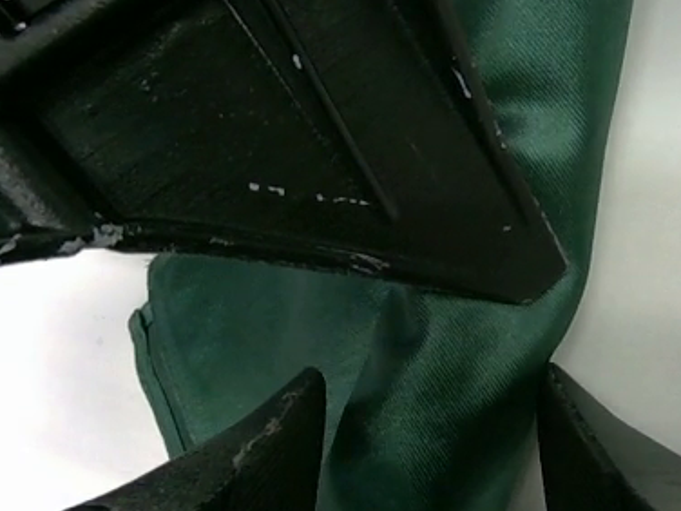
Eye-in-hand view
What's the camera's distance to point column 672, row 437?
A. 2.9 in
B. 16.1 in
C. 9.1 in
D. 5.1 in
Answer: D
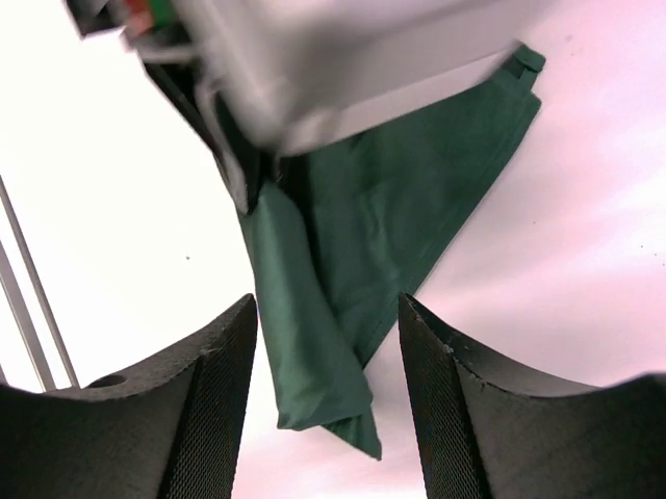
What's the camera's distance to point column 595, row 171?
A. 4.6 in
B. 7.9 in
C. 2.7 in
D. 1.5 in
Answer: B
